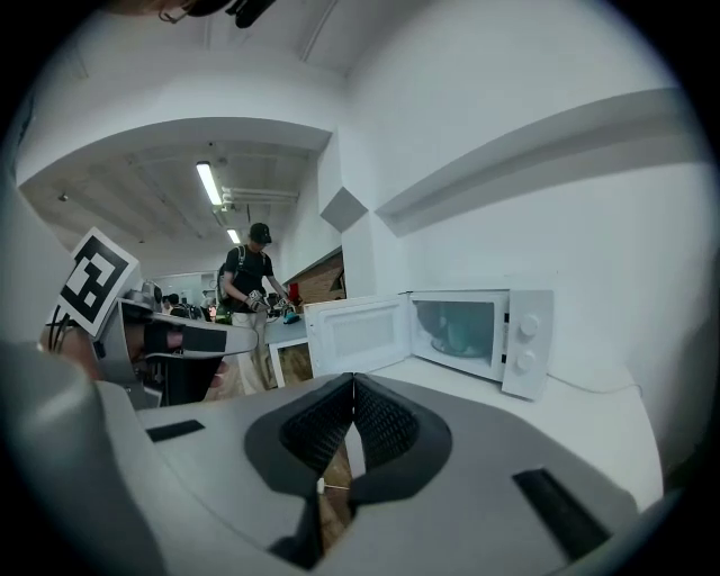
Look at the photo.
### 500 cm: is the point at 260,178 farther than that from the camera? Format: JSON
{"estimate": false}

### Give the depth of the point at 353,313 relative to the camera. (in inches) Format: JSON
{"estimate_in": 20.1}

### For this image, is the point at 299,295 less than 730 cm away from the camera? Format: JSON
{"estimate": true}

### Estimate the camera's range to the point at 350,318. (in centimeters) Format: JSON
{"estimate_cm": 50.6}

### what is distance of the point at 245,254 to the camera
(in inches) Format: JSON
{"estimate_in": 56.2}

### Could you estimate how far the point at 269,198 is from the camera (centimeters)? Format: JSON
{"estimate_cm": 275.0}

